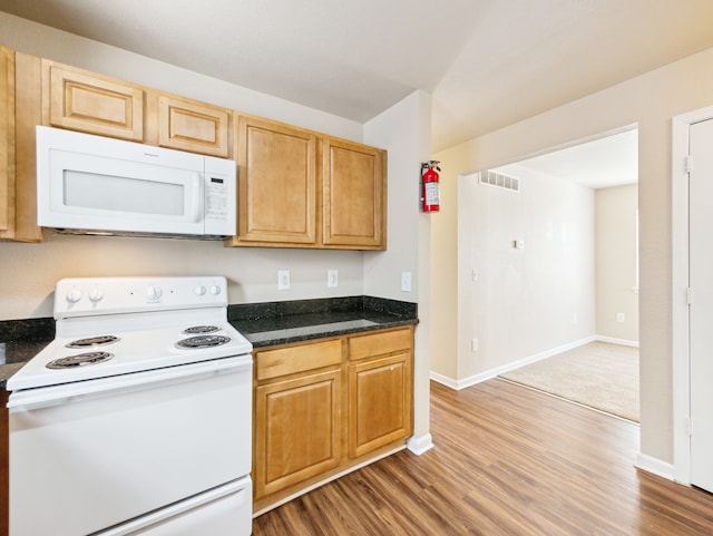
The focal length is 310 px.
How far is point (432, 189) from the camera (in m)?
2.16
